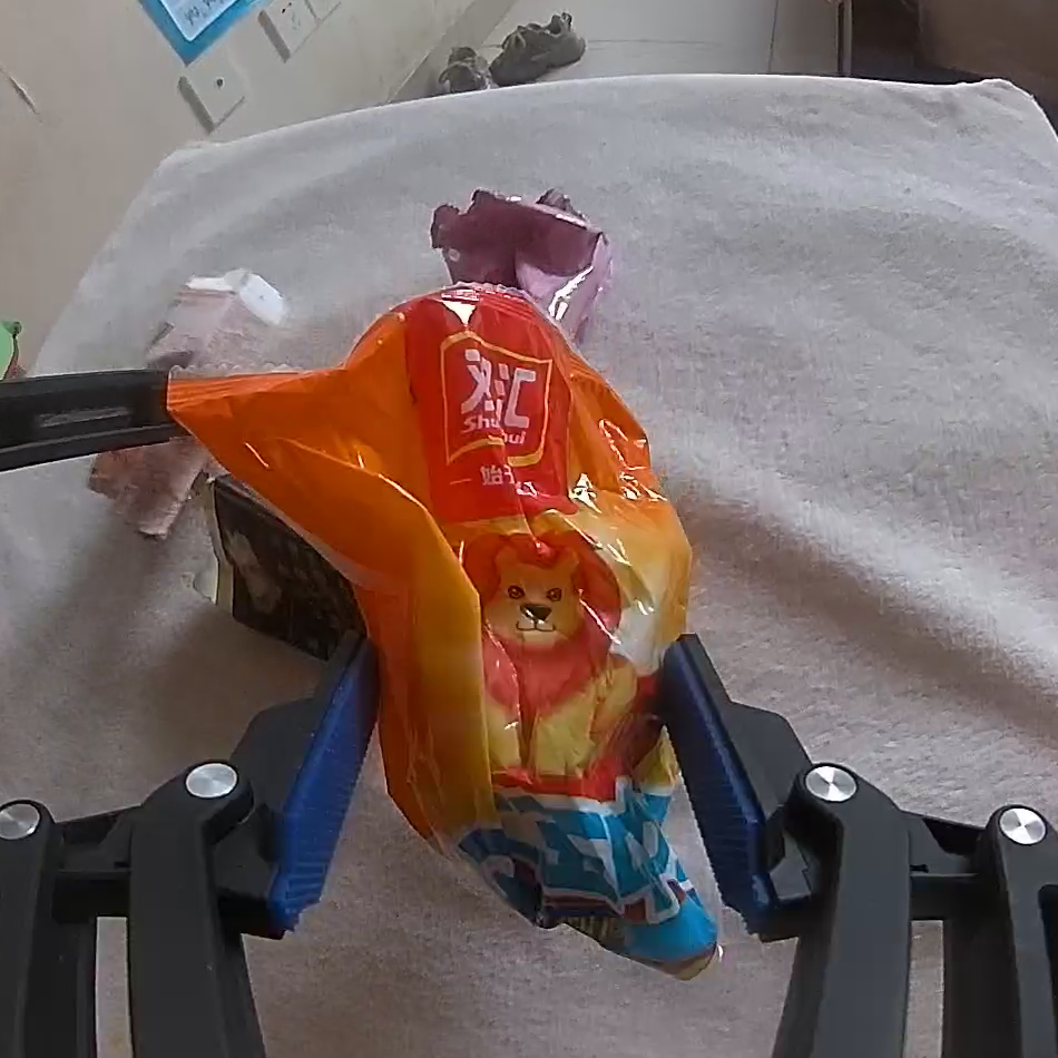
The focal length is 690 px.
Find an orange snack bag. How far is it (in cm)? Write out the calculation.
Location: (470, 473)
Edges: (380, 708), (683, 533)
Size in pixels = sqrt((683 - 380)^2 + (708 - 533)^2) = 350 px
True size ≈ 6.1 cm
Depth = focal length * true size / size in pixels = 690 * 6.1 / 350 = 12.0 cm
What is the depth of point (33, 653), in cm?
23.4
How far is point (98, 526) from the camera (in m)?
0.253
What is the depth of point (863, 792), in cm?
7.0
